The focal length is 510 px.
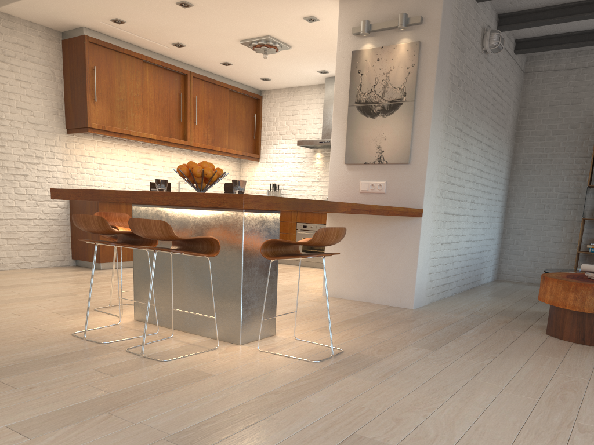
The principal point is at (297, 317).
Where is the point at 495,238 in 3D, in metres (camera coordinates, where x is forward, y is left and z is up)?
(6.94, -2.72, 1.07)

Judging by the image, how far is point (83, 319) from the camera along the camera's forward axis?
12.1 ft

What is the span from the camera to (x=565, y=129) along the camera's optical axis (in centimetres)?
669

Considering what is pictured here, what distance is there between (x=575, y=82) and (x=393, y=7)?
351 cm

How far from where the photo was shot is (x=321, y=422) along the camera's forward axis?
6.82 feet

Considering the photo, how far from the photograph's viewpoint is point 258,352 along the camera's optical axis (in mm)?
3049

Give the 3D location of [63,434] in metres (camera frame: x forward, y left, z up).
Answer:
(1.87, 0.86, -0.43)

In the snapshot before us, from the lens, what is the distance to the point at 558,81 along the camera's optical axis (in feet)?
21.8

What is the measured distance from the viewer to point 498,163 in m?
6.47

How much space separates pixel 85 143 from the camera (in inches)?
257

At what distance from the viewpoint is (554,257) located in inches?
275

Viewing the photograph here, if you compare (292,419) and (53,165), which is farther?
(53,165)

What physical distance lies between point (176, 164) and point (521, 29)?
4.98 metres

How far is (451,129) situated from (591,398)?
318cm

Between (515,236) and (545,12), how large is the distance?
2.86m

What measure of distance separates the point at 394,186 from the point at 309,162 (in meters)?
3.88

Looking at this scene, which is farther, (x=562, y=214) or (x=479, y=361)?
(x=562, y=214)

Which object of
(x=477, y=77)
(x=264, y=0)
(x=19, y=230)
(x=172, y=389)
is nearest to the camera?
(x=172, y=389)

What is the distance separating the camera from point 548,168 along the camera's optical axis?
6867mm

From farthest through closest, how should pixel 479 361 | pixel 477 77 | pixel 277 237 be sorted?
pixel 477 77, pixel 277 237, pixel 479 361

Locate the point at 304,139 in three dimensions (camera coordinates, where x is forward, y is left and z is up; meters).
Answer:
(8.23, -0.13, 2.89)

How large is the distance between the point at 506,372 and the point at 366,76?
10.2 ft
